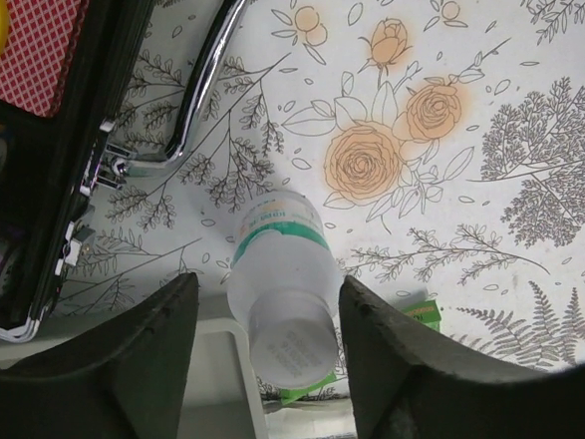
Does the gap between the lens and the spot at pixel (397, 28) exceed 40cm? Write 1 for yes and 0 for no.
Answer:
0
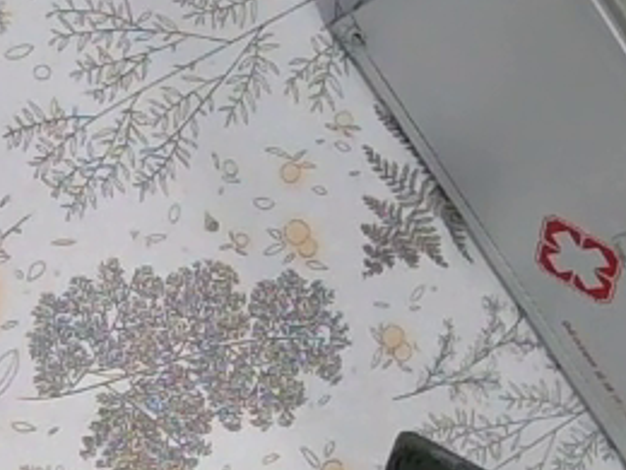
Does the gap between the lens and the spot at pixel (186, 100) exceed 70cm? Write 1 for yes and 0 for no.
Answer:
0
